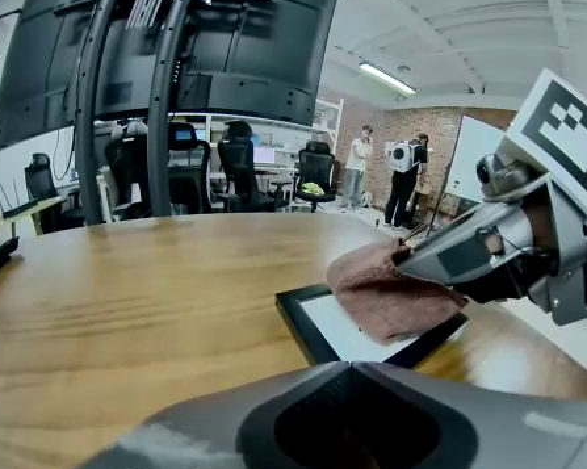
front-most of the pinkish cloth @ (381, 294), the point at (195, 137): pinkish cloth @ (381, 294)
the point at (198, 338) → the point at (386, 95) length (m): 5.086
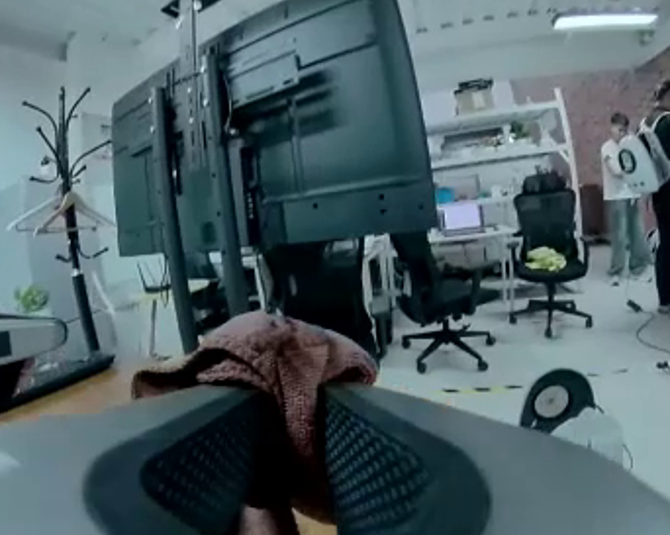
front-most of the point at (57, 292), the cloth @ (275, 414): cloth @ (275, 414)
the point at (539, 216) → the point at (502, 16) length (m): 2.159
